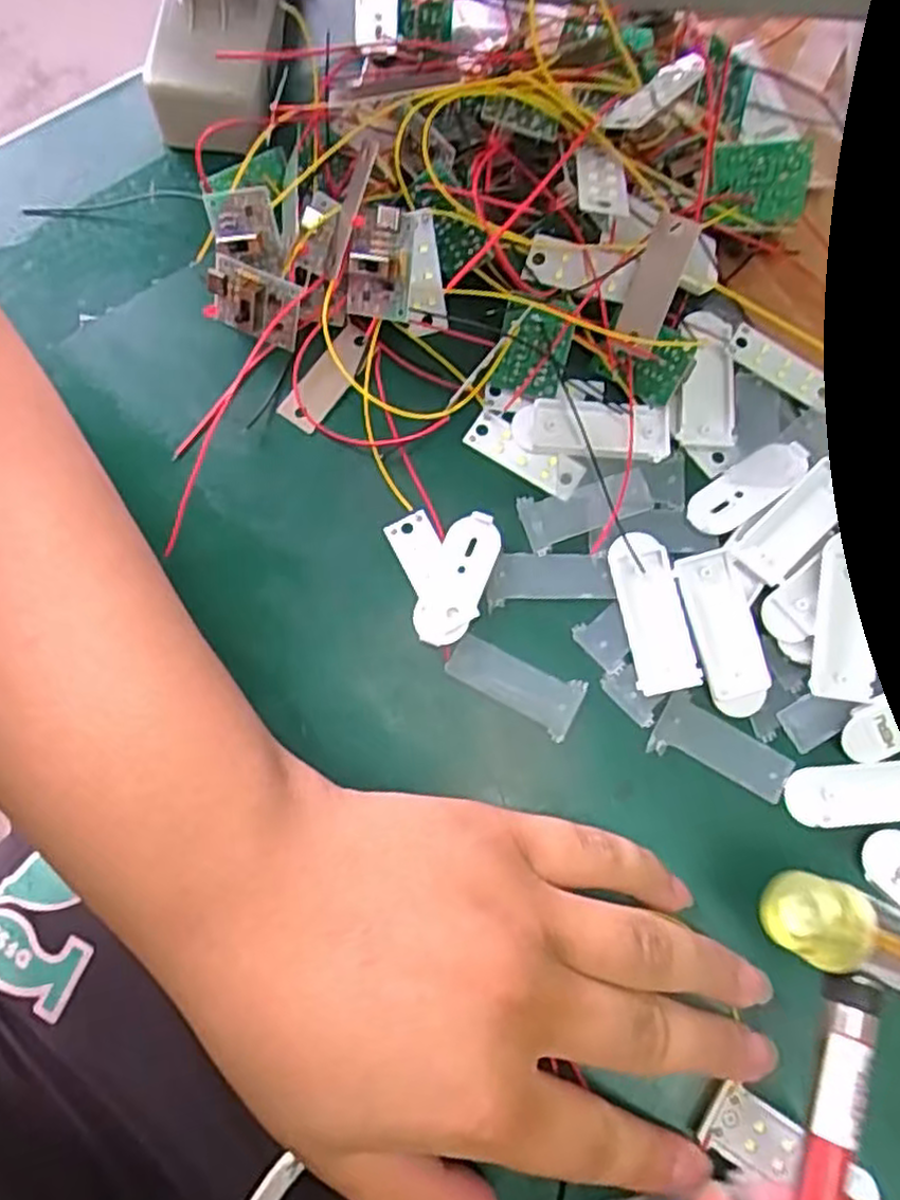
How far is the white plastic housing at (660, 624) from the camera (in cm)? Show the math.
Edge pixels: (633, 532), (673, 693)
Actual size ≈ 5.9 cm
Size in the image = sqrt((673 - 633)^2 + (693 - 532)^2) = 166 px
Focal length ≈ 790 px
Distance = focal length * actual size / size in the image = 790 * 5.9 / 166 = 28.1 cm
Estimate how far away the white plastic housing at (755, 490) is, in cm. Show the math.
Edge pixels: (693, 528), (803, 447)
Actual size ≈ 5.0 cm
Size in the image = sqrt((803 - 693)^2 + (528 - 447)^2) = 137 px
Distance = focal length * actual size / size in the image = 790 * 5.0 / 137 = 28.8 cm
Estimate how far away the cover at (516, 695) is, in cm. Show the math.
Edge pixels: (450, 651), (576, 715)
Actual size ≈ 5.0 cm
Size in the image = sqrt((576 - 450)^2 + (715 - 651)^2) = 141 px
Distance = focal length * actual size / size in the image = 790 * 5.0 / 141 = 28.0 cm
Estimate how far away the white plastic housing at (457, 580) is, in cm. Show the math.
Edge pixels: (479, 512), (434, 646)
Actual size ≈ 5.1 cm
Size in the image = sqrt((479 - 434)^2 + (646 - 512)^2) = 141 px
Distance = focal length * actual size / size in the image = 790 * 5.1 / 141 = 28.6 cm
